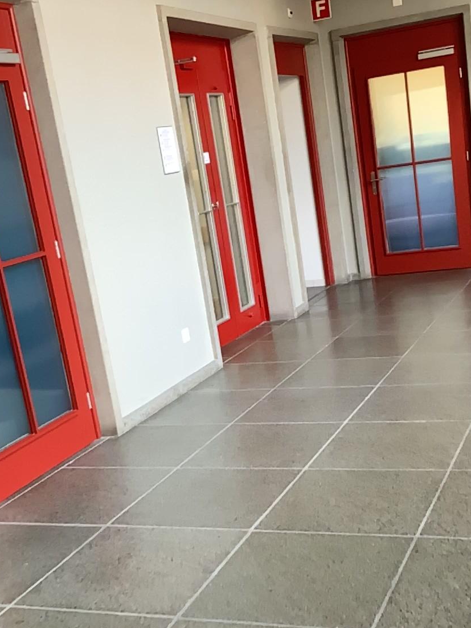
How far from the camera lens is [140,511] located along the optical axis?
4.05 meters

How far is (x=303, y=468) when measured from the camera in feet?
14.0

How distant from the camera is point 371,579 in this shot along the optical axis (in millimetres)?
3115

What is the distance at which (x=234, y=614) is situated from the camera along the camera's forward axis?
3.03 meters

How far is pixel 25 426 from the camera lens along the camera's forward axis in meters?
4.82

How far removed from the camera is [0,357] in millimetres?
4640

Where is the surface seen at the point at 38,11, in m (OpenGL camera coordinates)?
(-1.01, 1.56, -4.89)

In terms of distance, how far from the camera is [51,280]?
504cm

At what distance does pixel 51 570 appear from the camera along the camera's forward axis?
3.57 metres

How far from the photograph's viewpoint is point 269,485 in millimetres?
4135
